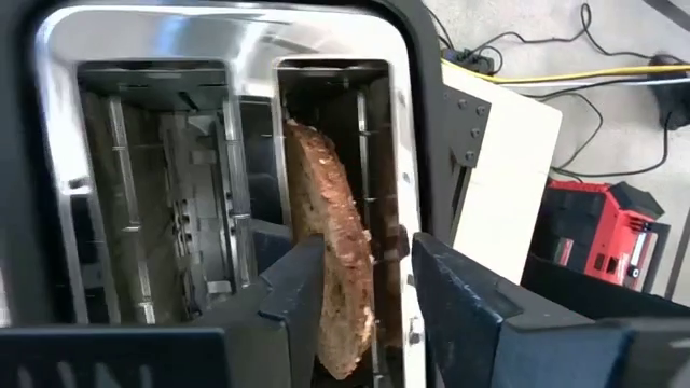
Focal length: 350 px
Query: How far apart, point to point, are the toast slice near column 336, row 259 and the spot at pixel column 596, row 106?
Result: 204.6 centimeters
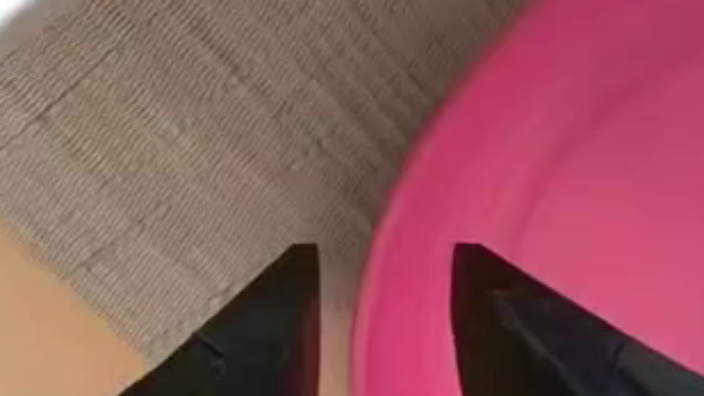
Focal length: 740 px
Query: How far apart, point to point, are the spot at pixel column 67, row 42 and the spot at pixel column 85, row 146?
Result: 2.2 centimeters
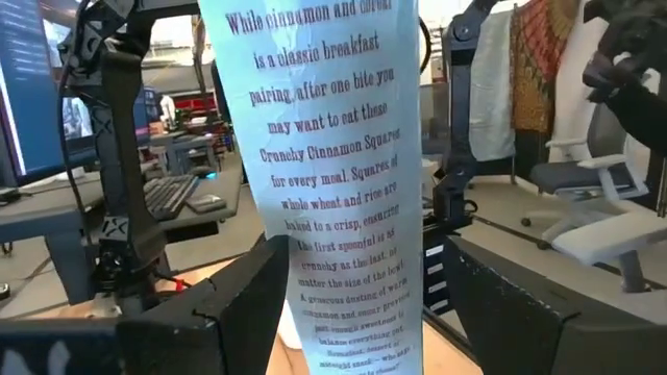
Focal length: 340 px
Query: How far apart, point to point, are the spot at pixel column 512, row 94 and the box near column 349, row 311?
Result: 350.8 centimeters
